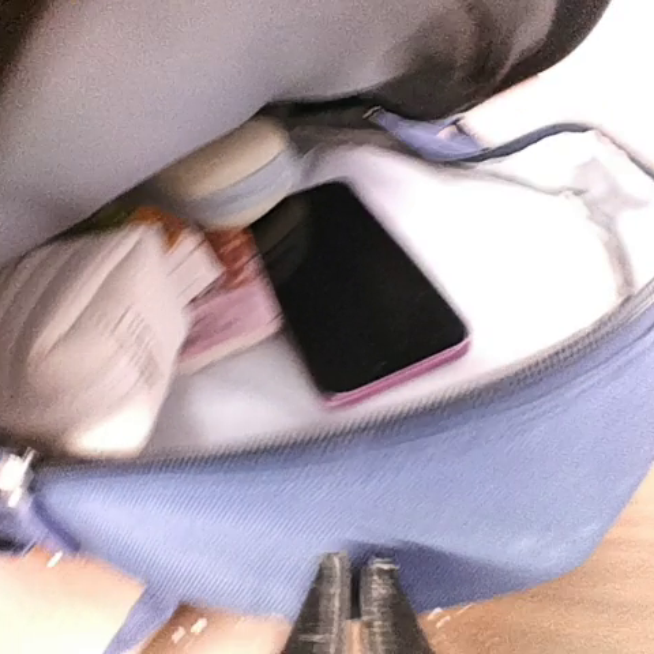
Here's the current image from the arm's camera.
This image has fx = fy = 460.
- Left of the end effector or right of it, where's the bag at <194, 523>?
- left
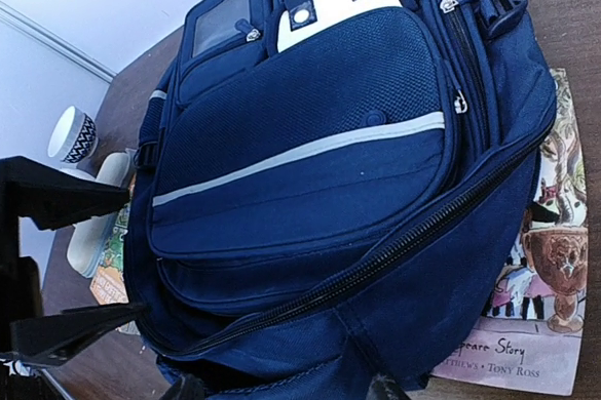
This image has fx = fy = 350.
- Left of the end effector or right of it, where's the navy fabric at <303, 278>?
- right
